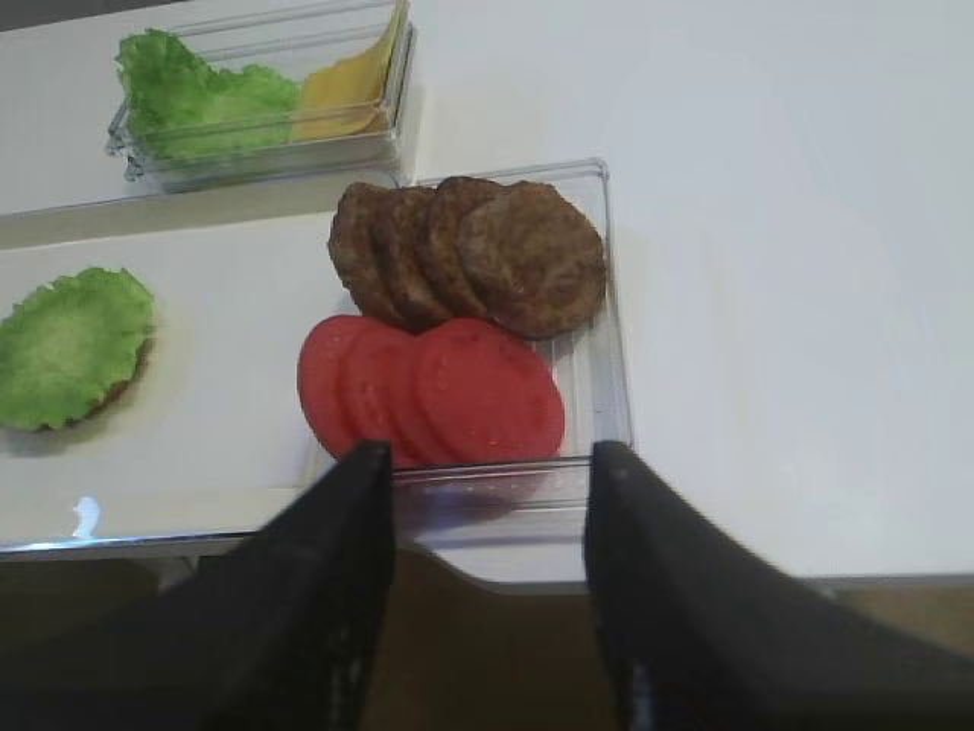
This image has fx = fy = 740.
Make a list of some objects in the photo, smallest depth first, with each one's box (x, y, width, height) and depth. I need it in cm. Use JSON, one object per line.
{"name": "red tomato slice", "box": [390, 338, 71, 128], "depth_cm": 33.8}
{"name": "red tomato slice", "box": [298, 315, 84, 143], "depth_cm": 34.4}
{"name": "red tomato slice", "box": [338, 326, 82, 142], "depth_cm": 35.2}
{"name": "red tomato slice", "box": [412, 318, 153, 143], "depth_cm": 36.1}
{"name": "brown burger patty", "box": [327, 183, 79, 144], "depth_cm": 37.7}
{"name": "brown burger patty", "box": [371, 187, 81, 145], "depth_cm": 39.0}
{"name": "brown burger patty", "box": [458, 183, 149, 155], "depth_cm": 39.9}
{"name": "clear plastic tray", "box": [396, 160, 236, 379], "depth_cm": 39.9}
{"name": "brown burger patty", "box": [417, 177, 90, 141], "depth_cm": 40.1}
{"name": "white cutting board", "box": [0, 213, 353, 287], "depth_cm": 43.0}
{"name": "brown burger patty", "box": [37, 338, 115, 95], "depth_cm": 45.0}
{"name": "green lettuce leaf", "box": [0, 268, 154, 163], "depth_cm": 45.2}
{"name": "green lettuce leaf", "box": [117, 29, 183, 131], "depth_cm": 51.5}
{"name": "yellow cheese slice", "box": [292, 0, 114, 142], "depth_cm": 53.0}
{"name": "clear plastic tray", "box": [107, 0, 312, 192], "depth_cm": 60.1}

